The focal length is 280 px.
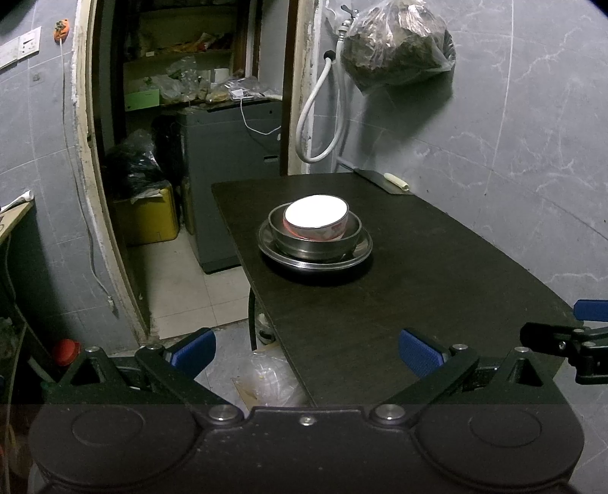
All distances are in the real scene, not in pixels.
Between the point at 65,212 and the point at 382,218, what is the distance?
94.4cm

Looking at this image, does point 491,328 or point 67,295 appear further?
point 67,295

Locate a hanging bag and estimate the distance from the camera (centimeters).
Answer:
[395, 49], 45.4 centimeters

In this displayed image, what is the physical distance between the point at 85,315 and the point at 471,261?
4.202ft

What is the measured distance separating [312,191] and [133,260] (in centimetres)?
147.2

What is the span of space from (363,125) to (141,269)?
4.809ft

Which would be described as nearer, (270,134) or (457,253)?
(457,253)

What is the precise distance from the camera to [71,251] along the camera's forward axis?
2.392ft

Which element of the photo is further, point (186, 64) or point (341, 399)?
point (186, 64)

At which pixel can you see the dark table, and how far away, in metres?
[418,266], 0.422 metres

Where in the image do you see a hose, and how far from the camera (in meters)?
(302, 117), 0.765 meters

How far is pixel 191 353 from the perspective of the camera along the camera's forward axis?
0.111m

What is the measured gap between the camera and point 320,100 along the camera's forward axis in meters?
0.873

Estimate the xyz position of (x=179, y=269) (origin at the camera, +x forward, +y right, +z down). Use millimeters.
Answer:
(1561, -754, 49)

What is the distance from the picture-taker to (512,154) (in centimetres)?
42.1

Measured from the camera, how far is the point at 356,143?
2.864 ft

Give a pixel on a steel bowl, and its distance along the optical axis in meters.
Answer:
(315, 245), 0.352 meters

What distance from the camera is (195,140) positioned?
1099mm

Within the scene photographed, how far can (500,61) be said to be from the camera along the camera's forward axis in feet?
1.182

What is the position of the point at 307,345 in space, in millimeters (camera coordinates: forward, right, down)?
(285, 0, 88)

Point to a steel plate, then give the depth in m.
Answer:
(357, 255), 0.387 m

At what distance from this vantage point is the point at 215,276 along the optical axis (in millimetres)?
1539
